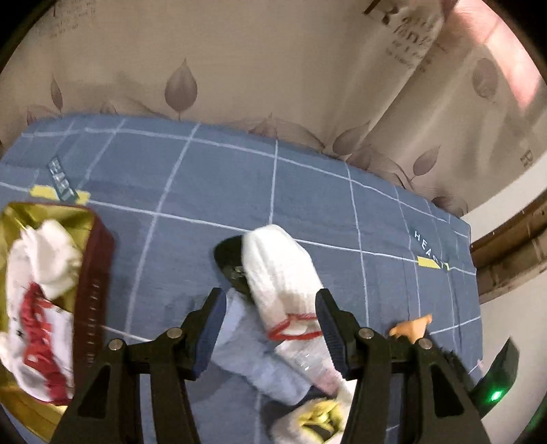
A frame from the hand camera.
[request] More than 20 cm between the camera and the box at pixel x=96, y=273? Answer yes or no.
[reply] no
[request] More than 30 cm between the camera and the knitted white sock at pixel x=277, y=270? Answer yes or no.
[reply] no
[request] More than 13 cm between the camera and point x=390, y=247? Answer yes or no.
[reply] yes
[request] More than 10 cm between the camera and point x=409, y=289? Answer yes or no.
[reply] yes
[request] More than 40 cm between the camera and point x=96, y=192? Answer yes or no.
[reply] no
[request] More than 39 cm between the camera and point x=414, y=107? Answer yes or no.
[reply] no
